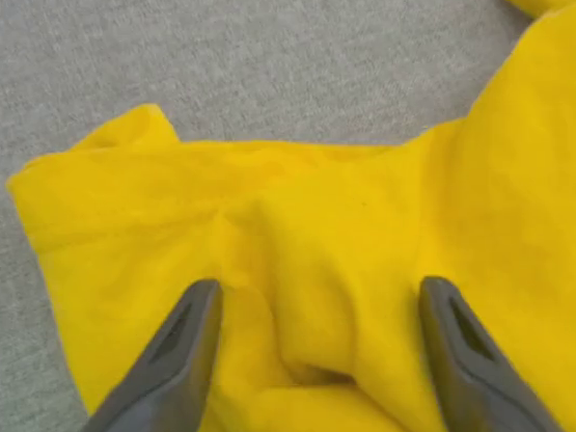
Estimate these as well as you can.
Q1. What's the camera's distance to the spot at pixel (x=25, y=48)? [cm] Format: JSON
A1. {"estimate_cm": 14.7}

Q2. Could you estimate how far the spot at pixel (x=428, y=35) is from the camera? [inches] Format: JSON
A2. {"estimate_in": 5.8}

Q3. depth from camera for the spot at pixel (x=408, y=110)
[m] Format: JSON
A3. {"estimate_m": 0.140}

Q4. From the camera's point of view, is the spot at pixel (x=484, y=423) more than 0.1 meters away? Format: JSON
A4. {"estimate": false}

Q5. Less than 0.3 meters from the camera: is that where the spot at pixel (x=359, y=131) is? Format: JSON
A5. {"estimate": true}

